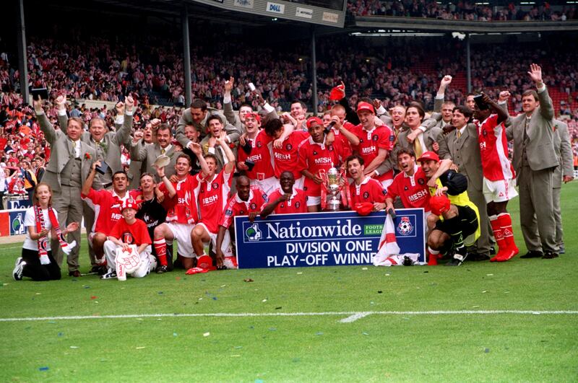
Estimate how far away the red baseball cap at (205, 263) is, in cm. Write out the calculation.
Endpoints: (196, 265), (214, 265)
Real span ~ 23.8 cm
Apparent span = 214 - 196 = 18 px
Focal length ~ 810 px
Distance = focal length * real span / apparent span = 810 * 23.8 / 18 = 1071.0 cm
